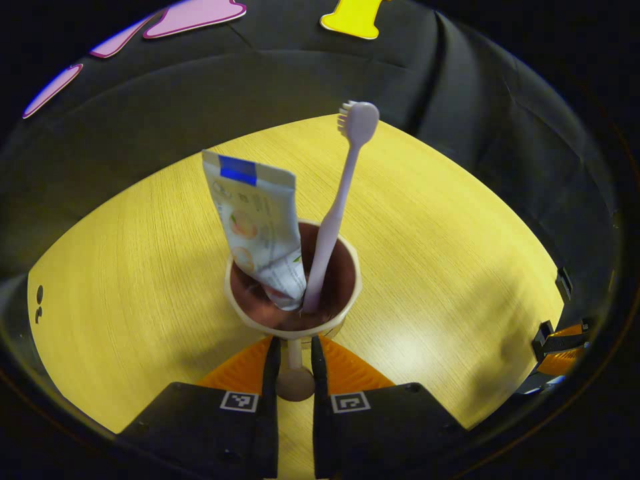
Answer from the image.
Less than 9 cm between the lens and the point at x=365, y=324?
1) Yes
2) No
2
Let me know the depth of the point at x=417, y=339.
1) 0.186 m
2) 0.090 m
1
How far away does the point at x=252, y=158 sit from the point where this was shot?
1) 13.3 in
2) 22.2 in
1
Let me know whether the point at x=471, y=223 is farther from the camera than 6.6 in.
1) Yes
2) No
1
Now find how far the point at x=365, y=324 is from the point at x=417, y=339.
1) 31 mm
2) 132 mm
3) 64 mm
3
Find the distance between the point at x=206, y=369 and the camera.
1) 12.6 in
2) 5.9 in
2
